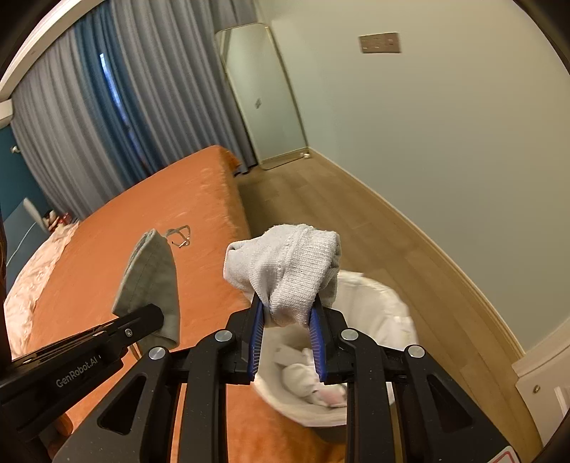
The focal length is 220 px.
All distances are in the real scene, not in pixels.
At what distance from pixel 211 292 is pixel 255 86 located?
1.862 meters

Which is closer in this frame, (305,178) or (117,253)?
(117,253)

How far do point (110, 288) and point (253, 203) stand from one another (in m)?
1.184

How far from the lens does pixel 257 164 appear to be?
2053 millimetres

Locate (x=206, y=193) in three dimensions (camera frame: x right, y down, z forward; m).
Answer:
(-0.307, -0.176, 0.803)

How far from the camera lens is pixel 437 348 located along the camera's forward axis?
61.3 cm

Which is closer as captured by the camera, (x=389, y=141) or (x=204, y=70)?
(x=389, y=141)

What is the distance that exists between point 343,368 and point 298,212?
1.353 m

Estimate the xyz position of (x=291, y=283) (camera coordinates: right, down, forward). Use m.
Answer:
(0.002, 0.020, 0.098)

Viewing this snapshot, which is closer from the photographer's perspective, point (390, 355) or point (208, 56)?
point (390, 355)

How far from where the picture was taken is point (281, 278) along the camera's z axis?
100 mm

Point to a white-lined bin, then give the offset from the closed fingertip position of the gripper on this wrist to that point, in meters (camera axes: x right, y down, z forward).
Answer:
(385,310), offset (0.155, 0.076, 0.184)

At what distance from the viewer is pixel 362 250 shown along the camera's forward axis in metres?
1.059

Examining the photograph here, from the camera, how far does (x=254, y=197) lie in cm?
165.6

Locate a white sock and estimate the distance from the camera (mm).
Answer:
(285, 267), 99 mm

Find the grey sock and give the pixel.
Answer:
[150,281]

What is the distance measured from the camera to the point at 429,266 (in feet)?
2.873

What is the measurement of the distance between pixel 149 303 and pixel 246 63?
2.070 m

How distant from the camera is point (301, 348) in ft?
1.438

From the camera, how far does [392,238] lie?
1.056 meters
